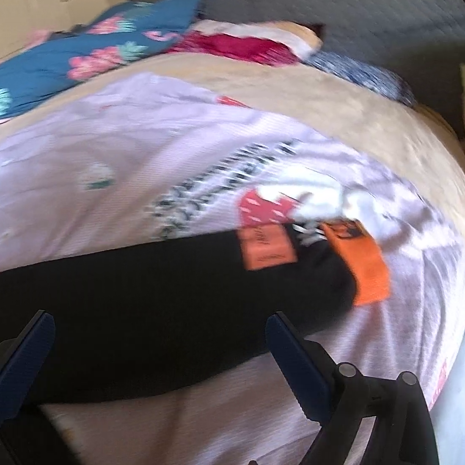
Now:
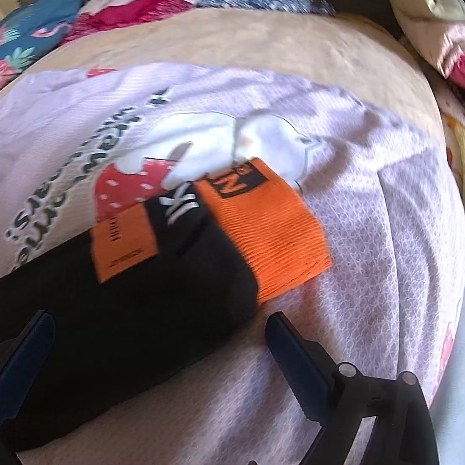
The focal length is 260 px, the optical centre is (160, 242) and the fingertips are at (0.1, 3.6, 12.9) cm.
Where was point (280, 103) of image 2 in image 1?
[372, 185]
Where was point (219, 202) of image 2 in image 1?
[337, 240]
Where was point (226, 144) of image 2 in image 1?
[336, 203]
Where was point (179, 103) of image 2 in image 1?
[304, 158]
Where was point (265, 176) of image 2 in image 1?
[363, 233]
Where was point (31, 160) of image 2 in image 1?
[170, 155]
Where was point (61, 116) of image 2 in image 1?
[200, 128]
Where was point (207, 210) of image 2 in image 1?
[330, 243]
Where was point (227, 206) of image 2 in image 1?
[342, 244]
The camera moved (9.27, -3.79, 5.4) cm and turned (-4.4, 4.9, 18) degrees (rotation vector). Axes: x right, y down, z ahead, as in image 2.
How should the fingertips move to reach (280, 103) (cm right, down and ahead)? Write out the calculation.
Match in image 1: (372, 185)
Lens distortion: too large to triangulate
Depth by eye ≈ 18.0 cm
Right of the camera ≈ 10.2 cm
Down from the camera ≈ -11.7 cm
From the fingertips = (right, down, depth) - fingertips = (10.2, -11.7, 18.0) - (0.1, 3.6, 12.9) = (10.1, -15.3, 5.1) cm
Between the fingers? no
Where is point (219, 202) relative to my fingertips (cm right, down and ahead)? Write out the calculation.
Match in image 1: (337, 240)
Lens distortion: too large to triangulate
Depth by eye ≈ 14.3 cm
Right of the camera ≈ 3.4 cm
Down from the camera ≈ -2.2 cm
From the fingertips = (right, down, depth) - fingertips = (3.4, -2.2, 14.3) - (0.1, 3.6, 12.9) = (3.3, -5.8, 1.4) cm
Between the fingers? no
